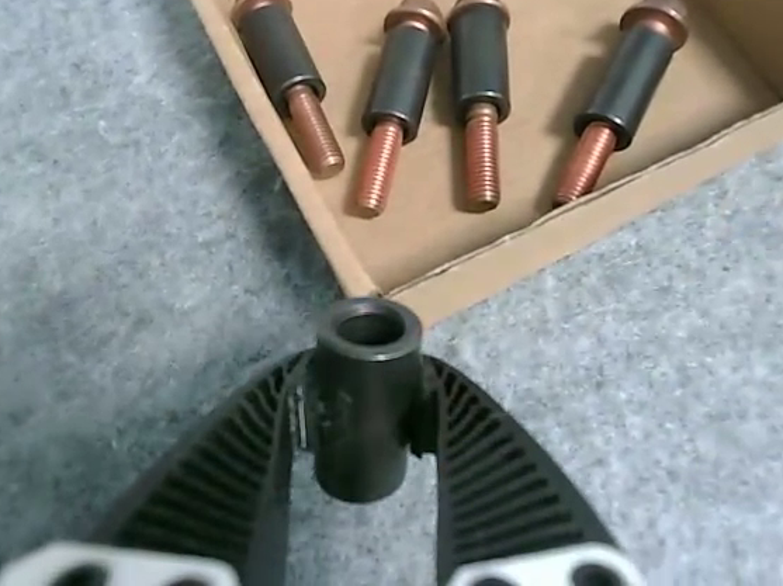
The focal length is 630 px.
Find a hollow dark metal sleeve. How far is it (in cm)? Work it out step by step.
Position in the image: (641, 59)
Edge pixels: (607, 77), (649, 99)
Size in pixels = √((649 − 607)² + (99 − 77)²) = 47 px
Real size ≈ 1.3 cm
Distance from the camera = focal length × real size / size in pixels = 630 × 1.3 / 47 = 17.4 cm
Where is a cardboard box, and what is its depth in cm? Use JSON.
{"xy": [747, 86], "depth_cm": 18.8}
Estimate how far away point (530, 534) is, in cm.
8.1
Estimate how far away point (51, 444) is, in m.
0.169
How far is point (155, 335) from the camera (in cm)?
17.9
